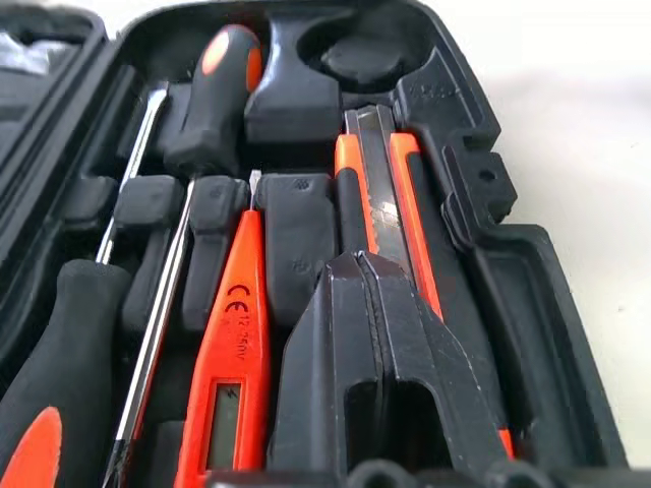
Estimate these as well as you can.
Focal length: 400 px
> Along the optical axis, what's the offset from the slim orange tester screwdriver near 236,347 to the spot at 168,133 (cm)?
5.1 centimeters farther.
> What's the camera's distance to the orange-black utility knife near 381,194 (cm)?
Roughly 12.3 centimeters.
> From this vantage point, how far off is the spot at 142,402 (cm)?
The depth is 9.2 centimeters.
> Estimate the true distance between the slim orange tester screwdriver near 236,347 and the orange-black utility knife near 381,194. [cm]
It's about 6.2 centimeters.
> Camera-to-spot at 284,113 range (cm)?
About 14.3 centimeters.
> What's the depth of the spot at 243,170 in this frame (cm)?
Maybe 13.9 centimeters.
> I want the depth gap: how far behind the spot at 417,239 is the spot at 253,133 (cm)?
Close to 3.1 centimeters.
